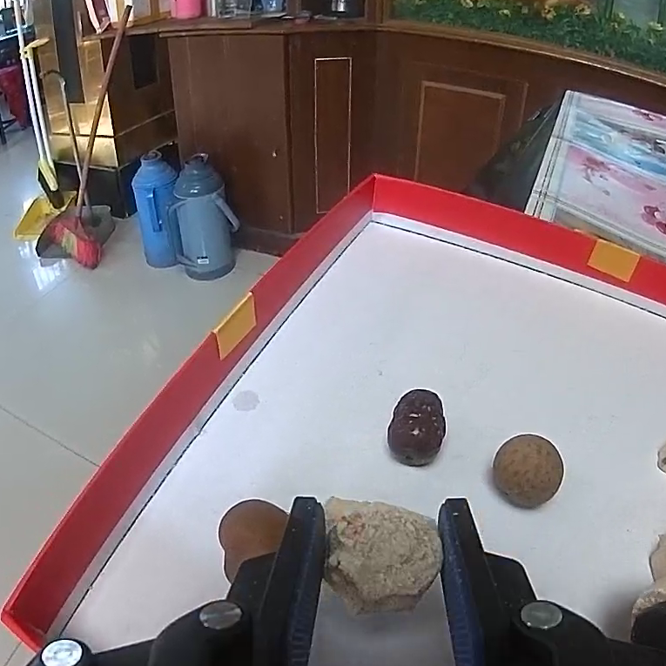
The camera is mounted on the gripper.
> Which of these is closer to the viewer: the broom or the beige crumbly chunk?
the beige crumbly chunk
> Could you tell me whether the brown ball would fit into a gap 1 centimeter wide?
Nope
